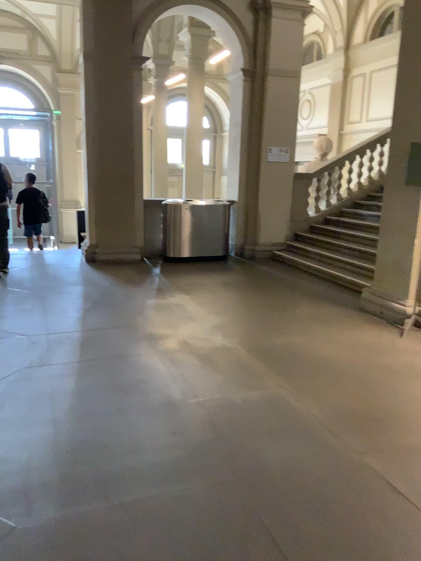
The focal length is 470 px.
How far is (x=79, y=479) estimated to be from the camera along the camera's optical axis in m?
2.28

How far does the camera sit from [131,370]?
3.54 m

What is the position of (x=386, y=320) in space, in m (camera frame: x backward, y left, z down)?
(-4.86, -1.84, 0.48)

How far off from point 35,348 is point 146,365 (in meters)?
1.01

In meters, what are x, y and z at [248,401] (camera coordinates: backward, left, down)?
(-3.12, -0.26, 0.85)

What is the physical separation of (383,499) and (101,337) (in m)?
2.74

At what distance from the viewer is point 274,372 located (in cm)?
357

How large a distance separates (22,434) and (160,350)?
148cm

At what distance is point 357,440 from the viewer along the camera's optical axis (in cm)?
269

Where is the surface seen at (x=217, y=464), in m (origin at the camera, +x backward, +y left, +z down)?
(-2.43, -0.04, 0.99)

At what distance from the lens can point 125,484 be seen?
2258 mm

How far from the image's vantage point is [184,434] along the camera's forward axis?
8.88 feet

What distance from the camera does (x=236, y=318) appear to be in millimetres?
4859

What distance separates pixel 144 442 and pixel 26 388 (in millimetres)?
1081

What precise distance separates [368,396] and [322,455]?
866 mm

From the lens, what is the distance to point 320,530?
2.01 m

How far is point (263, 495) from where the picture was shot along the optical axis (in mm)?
2215
